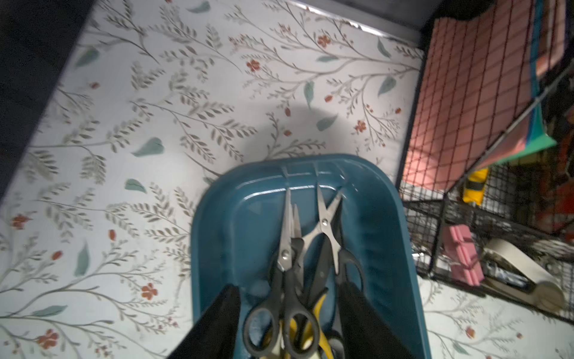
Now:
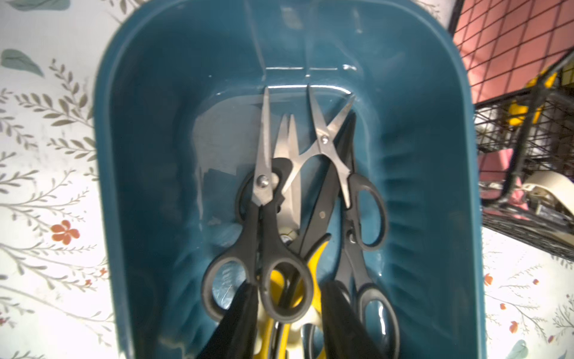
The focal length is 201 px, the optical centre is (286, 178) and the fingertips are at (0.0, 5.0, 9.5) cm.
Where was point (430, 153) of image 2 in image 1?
[387, 238]
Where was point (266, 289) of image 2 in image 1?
[287, 333]
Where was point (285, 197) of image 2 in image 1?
[300, 265]
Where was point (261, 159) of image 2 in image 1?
[284, 239]
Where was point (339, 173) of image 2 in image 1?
[332, 247]
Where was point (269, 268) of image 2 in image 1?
[289, 317]
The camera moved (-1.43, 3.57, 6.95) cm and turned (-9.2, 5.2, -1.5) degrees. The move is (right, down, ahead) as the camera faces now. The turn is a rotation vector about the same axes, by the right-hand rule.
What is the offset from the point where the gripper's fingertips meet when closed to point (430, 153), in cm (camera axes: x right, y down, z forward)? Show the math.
Same point in image 1: (387, 238)
Lens distortion: small
Without the rotation = (387, 238) rotated by (9.2, -5.2, 1.5) degrees = (361, 205)
Shift in x = 361 - 430 = -69 px
Pixels from centre = 361 - 286 = 75 px
Depth = (focal length * move right - pixels from centre * move ahead) / shift = (201 * (-1.43) - 75 * 6.95) / (-69) = (-287.43 - 521.25) / (-69) = -808.68 / (-69) = 11.7 cm
Right of the camera = (x - centre x) * depth / focal length = (430 - 286) * 11.7 / 201 = 8.4 cm
Down from the camera = (y - centre y) * depth / focal length = (153 - 178) * 11.7 / 201 = -1.5 cm
From the fingertips = (right, down, depth) - fingertips = (8.4, -1.5, 11.7) - (0.0, 5.0, 9.5) = (8.4, -6.5, 2.2) cm
Between the fingers? no
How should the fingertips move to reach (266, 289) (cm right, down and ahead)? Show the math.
Same point in image 1: (287, 333)
Lens distortion: small
Without the rotation = (287, 333) rotated by (9.2, -5.2, 1.5) degrees = (266, 287)
Shift in y = 287 - 289 = -2 px, too small to triangulate
Depth ~ 10.4 cm
Right of the camera ~ -1.0 cm
Down from the camera ~ 5.3 cm
From the fingertips = (right, down, depth) - fingertips = (-1.0, 5.3, 10.4) - (0.0, 5.0, 9.5) = (-1.0, 0.3, 0.9) cm
Between the fingers? maybe
